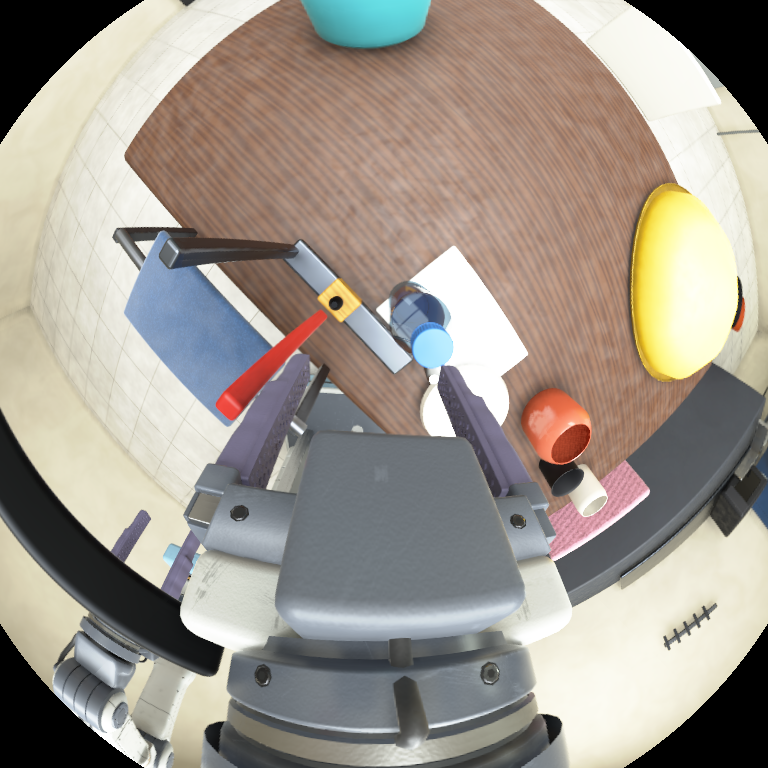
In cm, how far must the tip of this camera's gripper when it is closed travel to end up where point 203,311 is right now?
20.4

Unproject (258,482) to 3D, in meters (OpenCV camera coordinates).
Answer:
(-0.043, 0.034, 0.082)

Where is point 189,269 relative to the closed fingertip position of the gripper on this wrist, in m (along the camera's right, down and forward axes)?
(-0.194, -0.110, 0.045)

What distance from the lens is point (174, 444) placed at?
1.612 metres

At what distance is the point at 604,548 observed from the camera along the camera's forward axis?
1.106 m

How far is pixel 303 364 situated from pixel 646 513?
82.78 inches

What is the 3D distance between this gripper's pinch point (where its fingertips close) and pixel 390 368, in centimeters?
33.4

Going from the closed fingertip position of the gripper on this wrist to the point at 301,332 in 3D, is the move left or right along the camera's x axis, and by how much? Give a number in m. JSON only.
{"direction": "left", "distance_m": 0.068}

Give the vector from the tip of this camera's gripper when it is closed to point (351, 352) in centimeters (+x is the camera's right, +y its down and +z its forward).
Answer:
(-5.6, -5.1, 33.9)

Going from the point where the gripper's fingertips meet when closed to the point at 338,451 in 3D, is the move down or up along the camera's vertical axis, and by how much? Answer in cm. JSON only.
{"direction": "down", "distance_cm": 1.9}

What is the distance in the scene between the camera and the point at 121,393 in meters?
1.433

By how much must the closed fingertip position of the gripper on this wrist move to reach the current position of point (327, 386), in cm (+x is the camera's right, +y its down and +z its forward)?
(-23.9, 1.9, 99.5)

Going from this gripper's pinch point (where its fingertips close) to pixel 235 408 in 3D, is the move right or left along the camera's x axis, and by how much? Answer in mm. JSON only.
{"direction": "left", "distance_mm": 69}

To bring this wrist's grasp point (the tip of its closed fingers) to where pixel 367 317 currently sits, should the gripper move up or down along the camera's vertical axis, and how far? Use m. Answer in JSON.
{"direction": "up", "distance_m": 0.107}

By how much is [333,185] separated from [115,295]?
1.866 m

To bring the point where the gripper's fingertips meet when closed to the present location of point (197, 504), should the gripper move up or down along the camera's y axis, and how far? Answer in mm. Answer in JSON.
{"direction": "down", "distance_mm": 41}

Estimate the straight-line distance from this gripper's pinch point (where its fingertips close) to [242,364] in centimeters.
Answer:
16.9

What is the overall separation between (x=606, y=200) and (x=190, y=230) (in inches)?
32.62

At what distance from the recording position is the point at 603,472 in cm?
66.6

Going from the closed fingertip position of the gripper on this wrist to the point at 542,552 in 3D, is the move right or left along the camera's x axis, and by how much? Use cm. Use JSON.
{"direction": "right", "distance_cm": 4.3}
